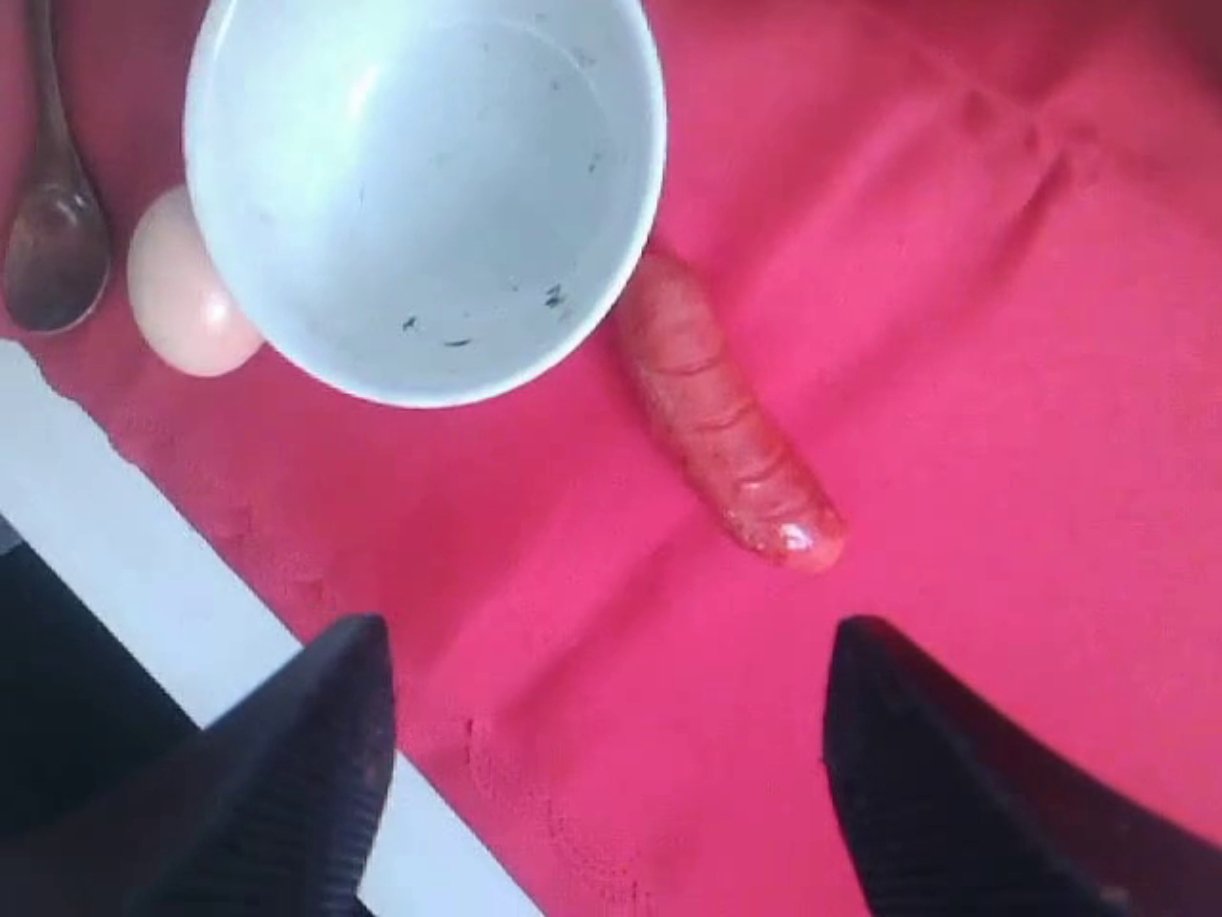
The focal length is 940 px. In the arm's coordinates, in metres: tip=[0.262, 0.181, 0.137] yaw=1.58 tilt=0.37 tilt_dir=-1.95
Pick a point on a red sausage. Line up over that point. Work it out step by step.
Red sausage: pixel (745, 467)
Spot straight below the gripper: (776, 451)
Error right in the image ≈ -0.007 m
Error up in the image ≈ -0.004 m
Image right, in the arm's axes = (cos(yaw), sin(yaw)) = (cos(1.58), sin(1.58)) = (-0.009, 1.000)
Image up, in the arm's axes = (-sin(yaw), cos(yaw)) = (-1.000, -0.009)
Move = error right * image right + error up * image up = -0.007 * (-0.009, 1.000) + (-0.004) * (-1.000, -0.009) = (0.004, -0.007) m
New position = tip + move = (0.262, 0.181) + (0.004, -0.007) = (0.266, 0.174) m
Length of the move = sqrt(0.004^2 + (-0.007)^2) = 0.008 m
Lined up before the move (within 0.02 m)? 0.008 < 0.02, so yes
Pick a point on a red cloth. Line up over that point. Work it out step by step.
Red cloth: pixel (944, 209)
Spot straight below the gripper: (776, 451)
Error right in the image ≈ 0.034 m
Error up in the image ≈ 0.061 m
Image right, in the arm's axes = (cos(yaw), sin(yaw)) = (cos(1.58), sin(1.58)) = (-0.009, 1.000)
Image up, in the arm's axes = (-sin(yaw), cos(yaw)) = (-1.000, -0.009)
Move = error right * image right + error up * image up = 0.034 * (-0.009, 1.000) + 0.061 * (-1.000, -0.009) = (-0.061, 0.033) m
New position = tip + move = (0.262, 0.181) + (-0.061, 0.033) = (0.201, 0.214) m
Length of the move = sqrt((-0.061)^2 + 0.033^2) = 0.069 m
Lined up before the move (within 0.02 m)? 0.069 >= 0.02, so no
